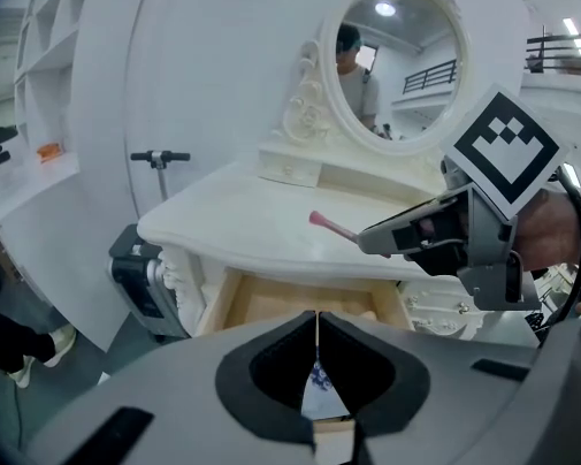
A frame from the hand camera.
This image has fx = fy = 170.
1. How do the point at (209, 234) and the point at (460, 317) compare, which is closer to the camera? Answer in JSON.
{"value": "point at (209, 234)"}
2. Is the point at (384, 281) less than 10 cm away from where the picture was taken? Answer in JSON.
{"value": false}
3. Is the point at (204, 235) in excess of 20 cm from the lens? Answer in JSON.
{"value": true}
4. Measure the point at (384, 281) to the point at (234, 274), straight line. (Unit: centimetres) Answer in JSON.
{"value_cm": 29.8}
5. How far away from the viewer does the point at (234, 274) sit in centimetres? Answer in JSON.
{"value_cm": 30.9}
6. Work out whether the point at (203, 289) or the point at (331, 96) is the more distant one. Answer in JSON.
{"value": "point at (331, 96)"}
